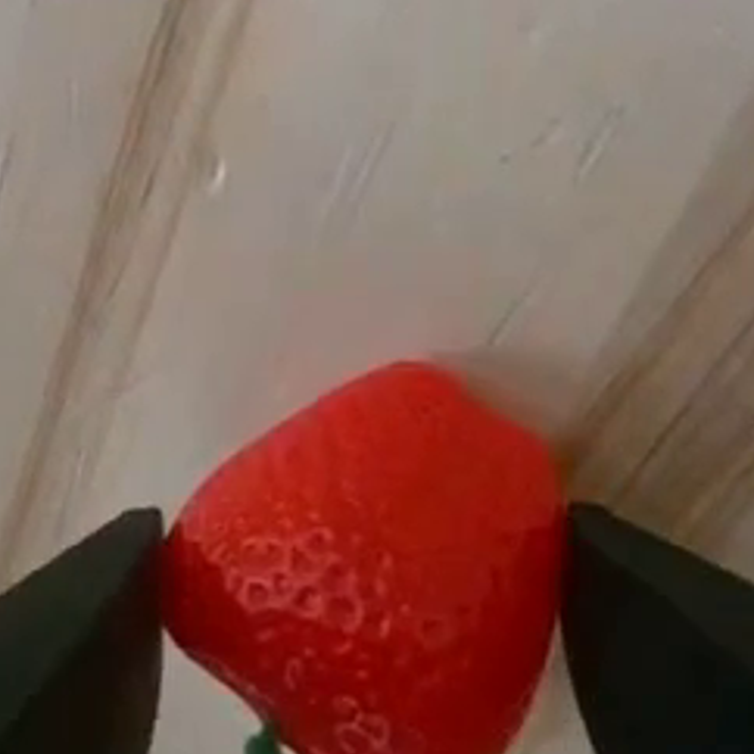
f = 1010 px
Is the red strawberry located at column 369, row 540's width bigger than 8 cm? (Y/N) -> N.
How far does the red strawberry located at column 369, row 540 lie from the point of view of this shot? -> 9.1 cm.
